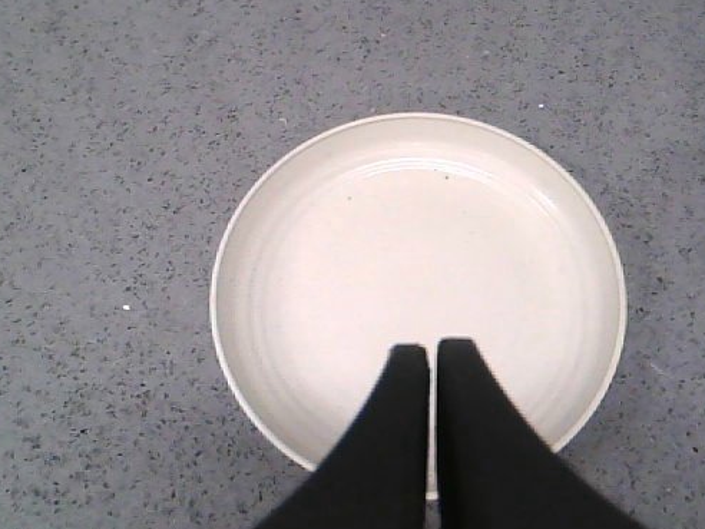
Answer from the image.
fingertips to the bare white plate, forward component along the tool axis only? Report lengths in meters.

~0.241 m

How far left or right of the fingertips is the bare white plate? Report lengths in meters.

0.009 m to the left

